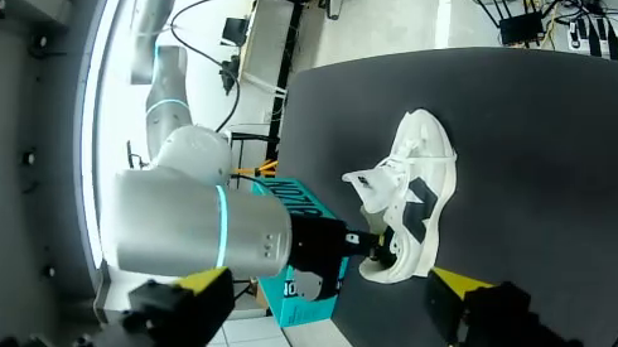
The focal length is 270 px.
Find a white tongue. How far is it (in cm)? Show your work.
Location: (373, 184)
Edge pixels: (363, 171), (388, 204)
Apparent size = sqrt((388 - 363)^2 + (204 - 171)^2) = 41 px
True size: about 5.8 cm
Depth = focal length * true size / apparent size = 270 * 5.8 / 41 = 38.2 cm
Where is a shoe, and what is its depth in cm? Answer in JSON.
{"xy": [404, 192], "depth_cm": 37.1}
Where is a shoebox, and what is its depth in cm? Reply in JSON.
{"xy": [289, 308], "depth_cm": 60.2}
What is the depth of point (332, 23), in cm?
233.4
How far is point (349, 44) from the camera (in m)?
2.063
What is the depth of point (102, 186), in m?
2.532
